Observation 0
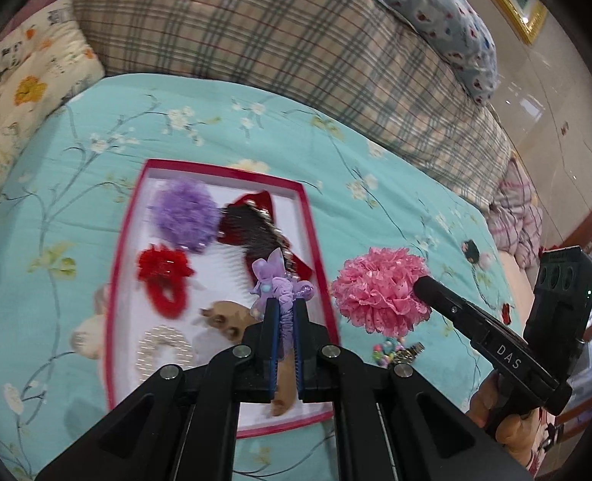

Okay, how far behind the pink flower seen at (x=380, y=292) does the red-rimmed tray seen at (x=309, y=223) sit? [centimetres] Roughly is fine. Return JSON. {"answer_cm": 13}
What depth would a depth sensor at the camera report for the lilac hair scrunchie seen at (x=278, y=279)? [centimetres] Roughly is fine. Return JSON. {"answer_cm": 13}
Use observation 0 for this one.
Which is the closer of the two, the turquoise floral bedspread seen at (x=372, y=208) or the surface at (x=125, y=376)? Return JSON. {"answer": "surface at (x=125, y=376)"}
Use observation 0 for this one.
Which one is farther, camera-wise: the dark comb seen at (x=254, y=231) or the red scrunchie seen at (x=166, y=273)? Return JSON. {"answer": "dark comb"}
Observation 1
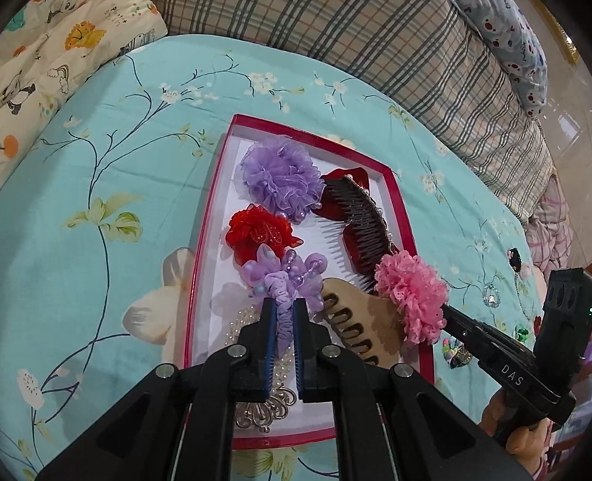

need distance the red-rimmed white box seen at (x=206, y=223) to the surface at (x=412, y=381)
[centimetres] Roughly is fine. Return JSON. {"answer_cm": 16}
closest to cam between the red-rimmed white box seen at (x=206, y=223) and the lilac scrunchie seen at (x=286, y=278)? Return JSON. {"answer": "lilac scrunchie"}
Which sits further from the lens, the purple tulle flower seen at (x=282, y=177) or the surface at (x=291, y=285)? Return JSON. {"answer": "purple tulle flower seen at (x=282, y=177)"}
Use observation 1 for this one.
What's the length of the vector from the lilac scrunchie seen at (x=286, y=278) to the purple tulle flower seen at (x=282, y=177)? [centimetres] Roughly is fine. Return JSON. {"answer_cm": 10}
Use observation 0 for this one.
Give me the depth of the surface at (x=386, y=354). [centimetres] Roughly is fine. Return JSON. {"answer_cm": 27}
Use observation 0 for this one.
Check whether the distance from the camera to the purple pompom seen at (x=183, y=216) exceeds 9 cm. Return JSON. {"answer": true}
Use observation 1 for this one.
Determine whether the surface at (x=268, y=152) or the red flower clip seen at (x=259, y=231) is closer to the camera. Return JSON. {"answer": "red flower clip seen at (x=259, y=231)"}
